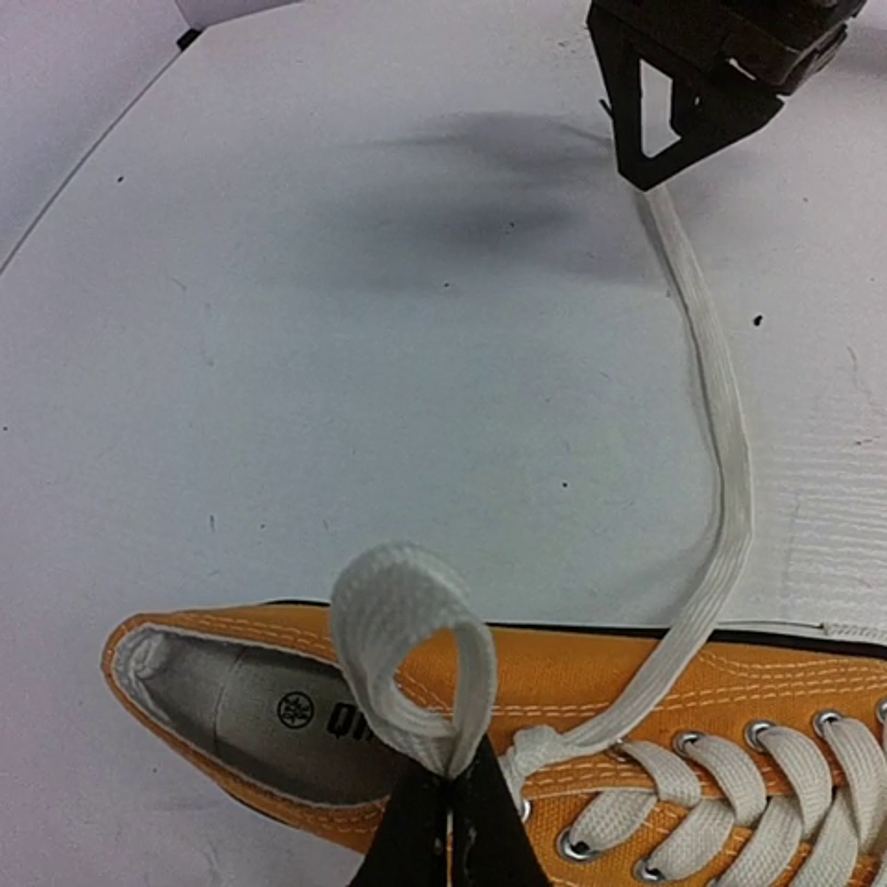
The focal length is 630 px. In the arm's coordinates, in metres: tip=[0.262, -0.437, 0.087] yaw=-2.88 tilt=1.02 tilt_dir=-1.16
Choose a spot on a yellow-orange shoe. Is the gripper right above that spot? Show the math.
Yellow-orange shoe: pixel (815, 756)
Where the gripper would land: (530, 762)
Offset right in the image ≈ 0.068 m
Offset up in the image ≈ -0.009 m
Image right, in the arm's axes = (cos(yaw), sin(yaw)) = (cos(-2.88), sin(-2.88)) = (-0.966, -0.259)
Image up, in the arm's axes = (-sin(yaw), cos(yaw)) = (0.259, -0.966)
Move = offset right · image right + offset up · image up = 0.068 · (-0.966, -0.259) + (-0.009) · (0.259, -0.966) = (-0.068, -0.009) m
New position = tip + move = (0.262, -0.437) + (-0.068, -0.009) = (0.194, -0.446) m
Length of the move = √((-0.068)² + (-0.009)²) = 0.069 m
Lined up (within 0.02 m)? 0.069 ≥ 0.02, so no
